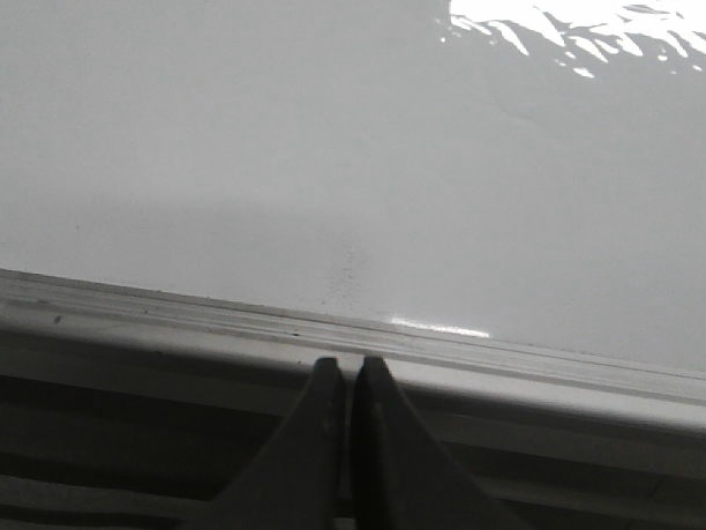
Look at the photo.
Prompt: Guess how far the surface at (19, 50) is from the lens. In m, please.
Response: 0.193 m

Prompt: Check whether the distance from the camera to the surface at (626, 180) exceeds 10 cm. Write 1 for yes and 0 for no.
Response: 1

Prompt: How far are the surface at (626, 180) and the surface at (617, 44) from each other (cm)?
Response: 4.7 cm

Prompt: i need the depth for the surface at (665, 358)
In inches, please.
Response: 7.4 in

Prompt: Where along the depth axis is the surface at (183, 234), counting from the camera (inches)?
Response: 7.6 in

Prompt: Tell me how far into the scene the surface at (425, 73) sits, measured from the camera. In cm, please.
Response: 19.3 cm

